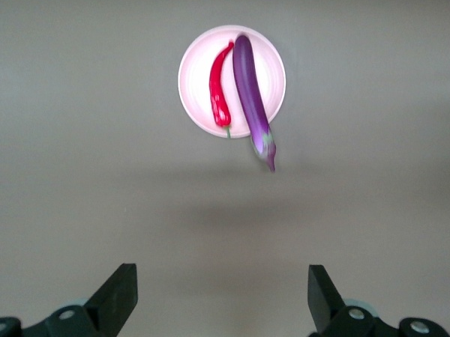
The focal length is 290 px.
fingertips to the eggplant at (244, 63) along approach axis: 35 centimetres.
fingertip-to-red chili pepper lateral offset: Left by 3 centimetres.
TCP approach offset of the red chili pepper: 38 centimetres.
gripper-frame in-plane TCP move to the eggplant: Right by 1 centimetre, up by 20 centimetres.
